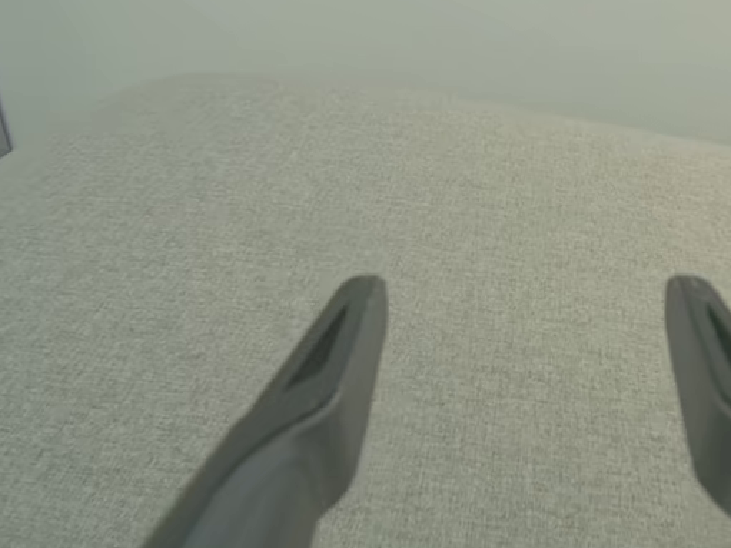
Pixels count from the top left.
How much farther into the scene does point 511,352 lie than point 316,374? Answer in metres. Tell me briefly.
0.175 m, approximately.

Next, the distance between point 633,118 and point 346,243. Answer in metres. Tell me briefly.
I'd say 0.539 m.

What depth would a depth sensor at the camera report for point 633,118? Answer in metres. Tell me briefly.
Roughly 0.734 m from the viewpoint.

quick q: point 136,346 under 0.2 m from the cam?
No

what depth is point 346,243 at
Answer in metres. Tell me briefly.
It's about 0.317 m away.

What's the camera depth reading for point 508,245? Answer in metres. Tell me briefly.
It's about 0.317 m away.

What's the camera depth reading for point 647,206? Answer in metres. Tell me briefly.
It's about 0.349 m away.

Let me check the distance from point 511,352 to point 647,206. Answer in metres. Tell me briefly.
Just about 0.143 m.

